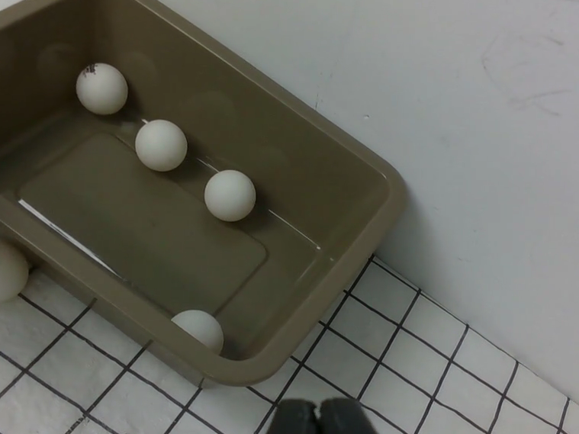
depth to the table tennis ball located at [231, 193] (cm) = 52.7
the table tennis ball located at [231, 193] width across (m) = 0.039
